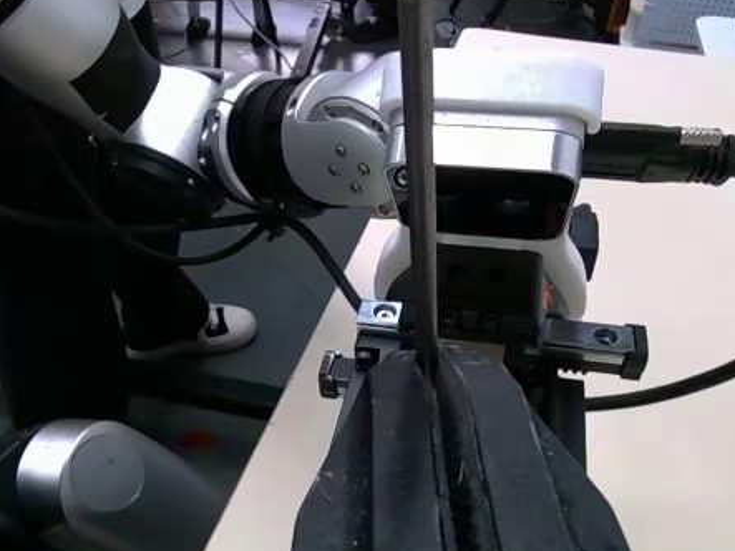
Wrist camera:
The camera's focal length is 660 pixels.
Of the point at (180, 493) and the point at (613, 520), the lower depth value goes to the point at (613, 520).
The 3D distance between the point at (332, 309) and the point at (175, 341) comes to 868 mm.
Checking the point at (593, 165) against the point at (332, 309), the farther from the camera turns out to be the point at (332, 309).
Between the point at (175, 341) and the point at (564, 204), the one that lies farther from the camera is the point at (175, 341).
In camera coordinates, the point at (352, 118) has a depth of 284 mm.
